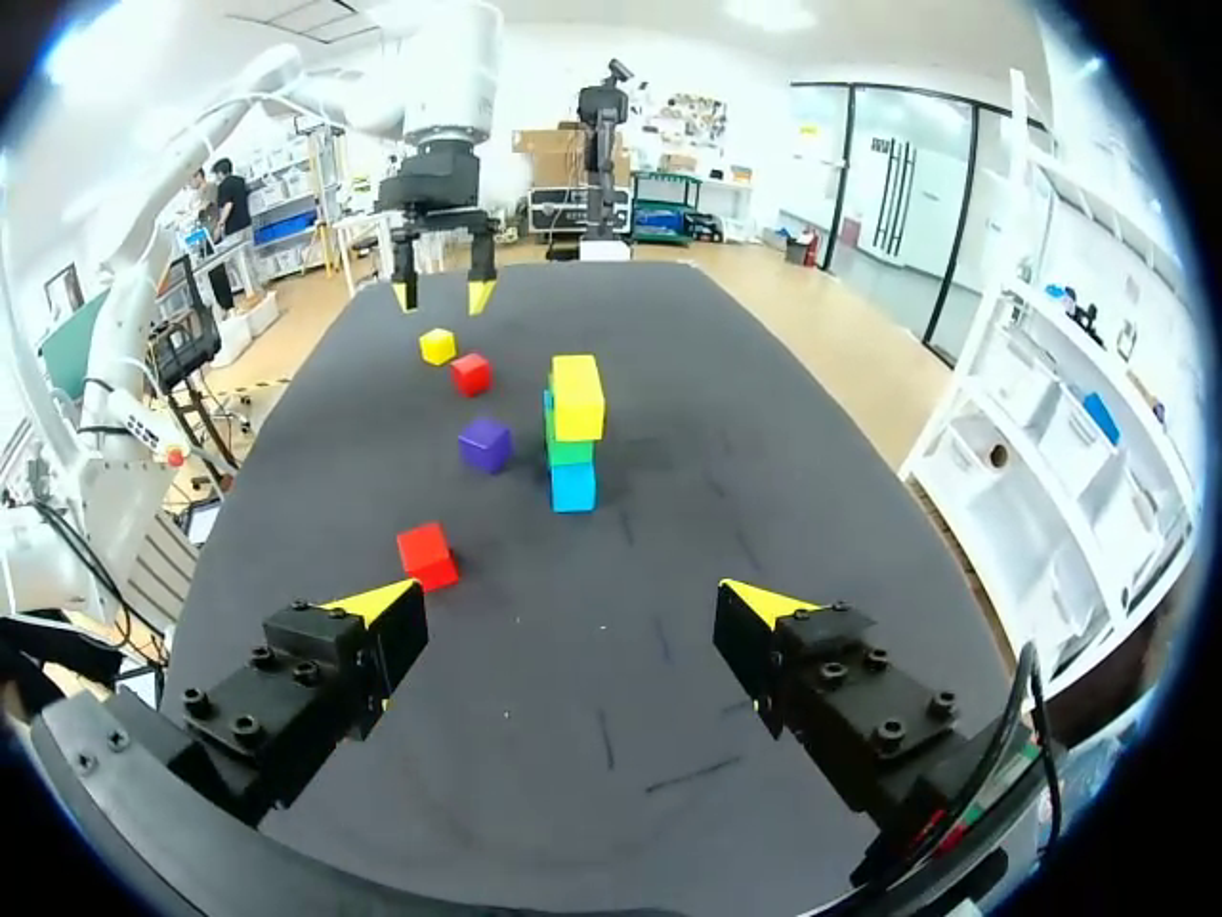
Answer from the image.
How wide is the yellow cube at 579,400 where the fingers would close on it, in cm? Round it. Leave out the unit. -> 3
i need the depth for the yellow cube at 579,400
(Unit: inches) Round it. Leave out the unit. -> 10
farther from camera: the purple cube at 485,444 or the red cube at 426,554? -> purple cube
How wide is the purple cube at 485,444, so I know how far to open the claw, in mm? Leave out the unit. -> 40
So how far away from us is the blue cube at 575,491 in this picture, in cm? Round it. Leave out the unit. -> 29
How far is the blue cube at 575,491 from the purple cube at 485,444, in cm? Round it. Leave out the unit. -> 8
